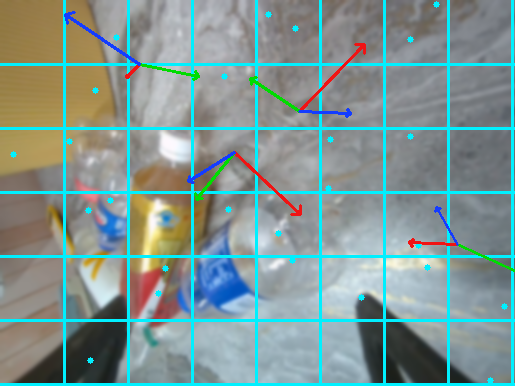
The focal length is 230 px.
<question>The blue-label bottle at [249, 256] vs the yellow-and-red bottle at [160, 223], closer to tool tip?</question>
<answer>The blue-label bottle</answer>
